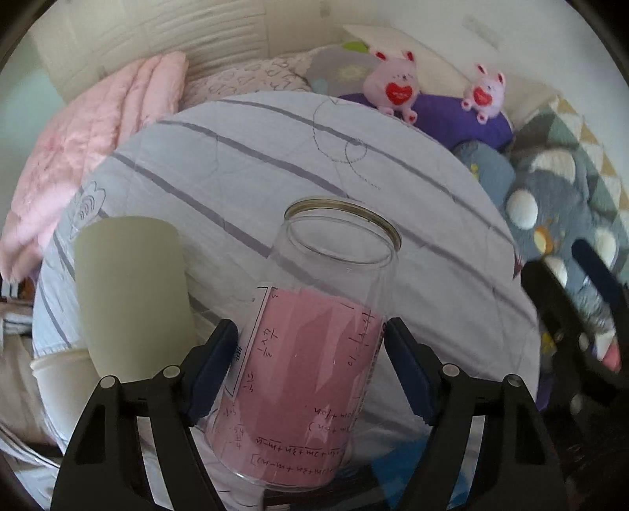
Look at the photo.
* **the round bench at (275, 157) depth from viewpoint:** 19.3 cm
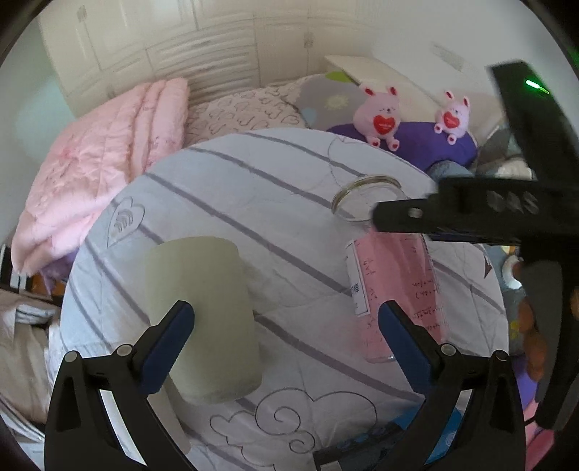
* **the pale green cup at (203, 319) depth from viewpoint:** 11.6 cm
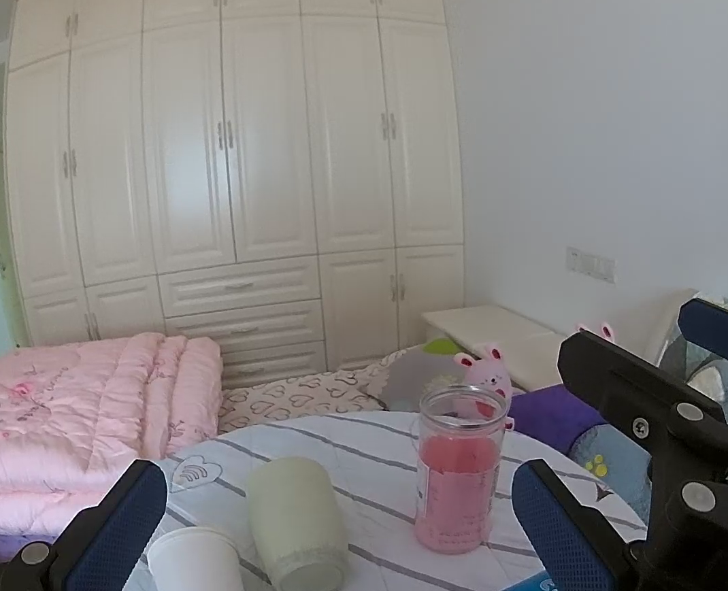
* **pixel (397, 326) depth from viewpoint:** 220.8 cm
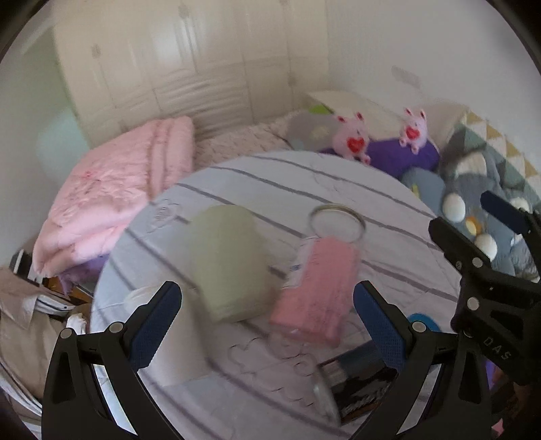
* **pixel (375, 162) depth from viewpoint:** 58.4 cm
